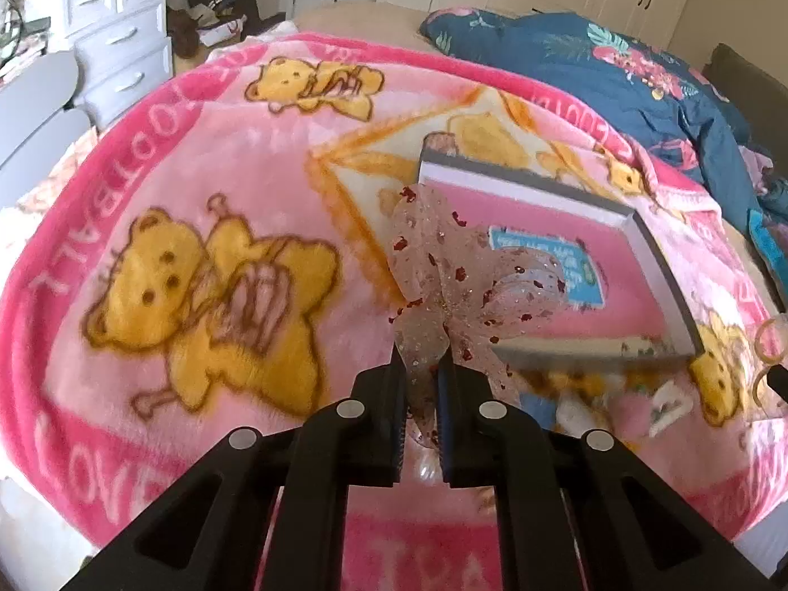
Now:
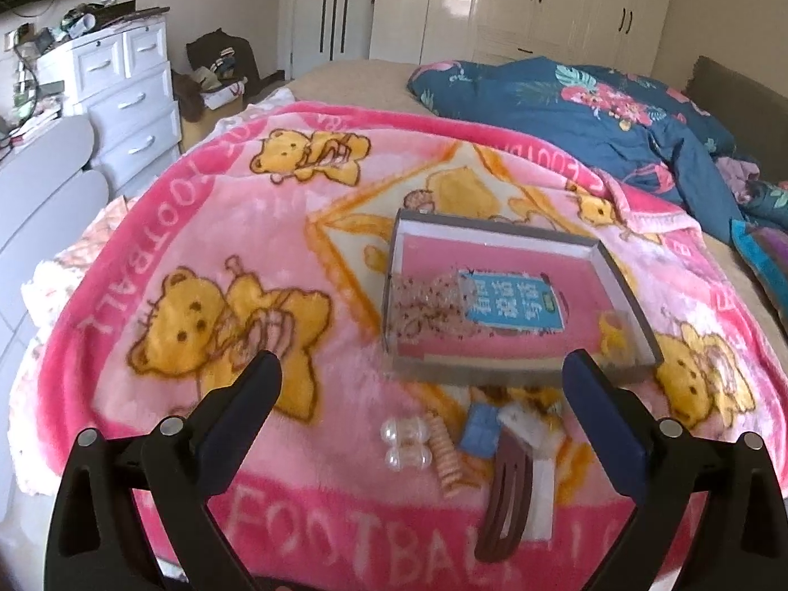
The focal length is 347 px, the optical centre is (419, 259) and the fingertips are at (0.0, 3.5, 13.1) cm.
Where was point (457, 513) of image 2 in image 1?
[495, 530]
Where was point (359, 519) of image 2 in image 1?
[382, 544]
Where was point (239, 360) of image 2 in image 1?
[219, 331]
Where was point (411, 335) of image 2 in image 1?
[438, 302]
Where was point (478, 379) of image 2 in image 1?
[518, 361]
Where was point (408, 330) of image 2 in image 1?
[434, 295]
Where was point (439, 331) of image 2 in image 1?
[470, 299]
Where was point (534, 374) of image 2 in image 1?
[577, 358]
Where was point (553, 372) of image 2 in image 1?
[597, 357]
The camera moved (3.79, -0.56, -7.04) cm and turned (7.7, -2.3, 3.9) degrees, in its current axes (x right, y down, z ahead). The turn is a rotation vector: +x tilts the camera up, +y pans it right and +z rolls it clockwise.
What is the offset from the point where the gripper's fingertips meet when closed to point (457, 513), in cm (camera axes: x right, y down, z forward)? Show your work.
Same point in image 1: (495, 530)
Lens distortion: too large to triangulate
Depth by eye ≈ 20.9 cm
Right of the camera ≈ 2.8 cm
Down from the camera ≈ 19.1 cm
From the fingertips = (right, down, depth) − fingertips = (2.8, 19.1, 20.9) − (0.0, 3.5, 13.1) = (2.8, 15.6, 7.8) cm
Between the fingers? no
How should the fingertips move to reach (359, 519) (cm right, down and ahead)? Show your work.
Same point in image 1: (382, 544)
Lens distortion: too large to triangulate
Depth by eye ≈ 19.1 cm
Right of the camera ≈ -4.2 cm
Down from the camera ≈ 18.3 cm
From the fingertips = (right, down, depth) − fingertips = (-4.2, 18.3, 19.1) − (0.0, 3.5, 13.1) = (-4.2, 14.8, 6.0) cm
Between the fingers? no
